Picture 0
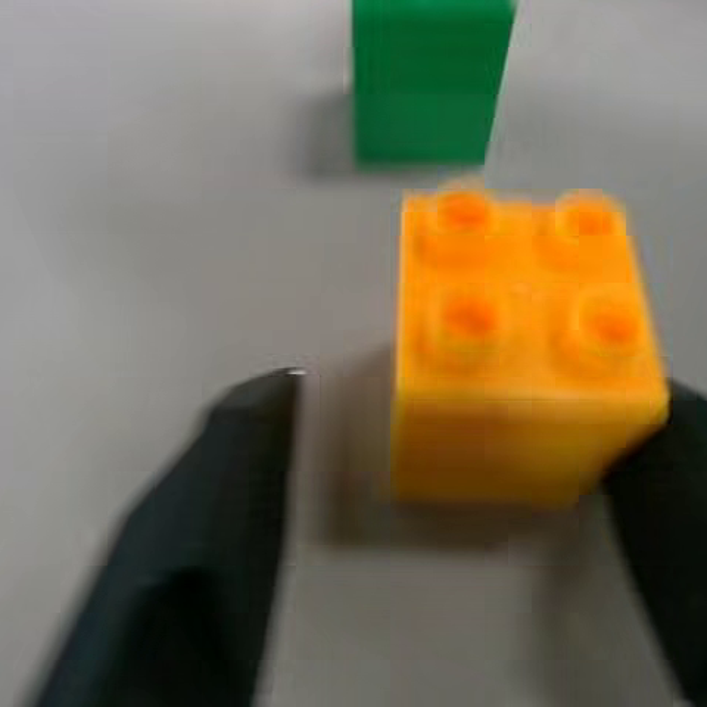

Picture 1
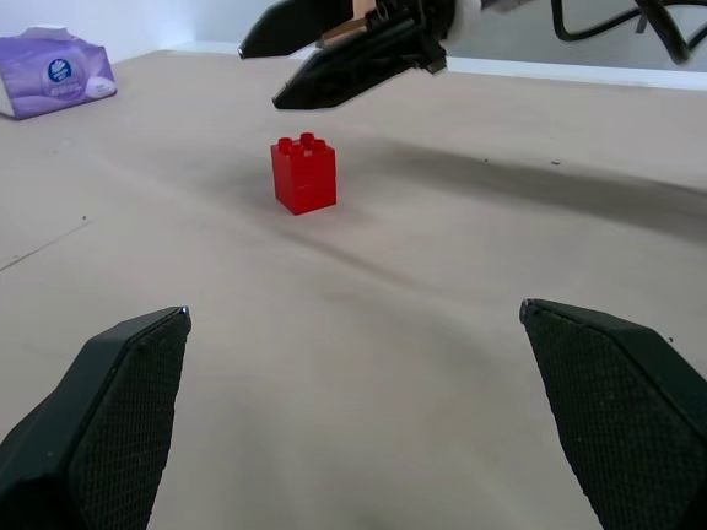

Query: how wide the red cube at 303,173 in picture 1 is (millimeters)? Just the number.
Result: 40
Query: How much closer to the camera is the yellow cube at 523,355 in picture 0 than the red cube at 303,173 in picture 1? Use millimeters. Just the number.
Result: 216
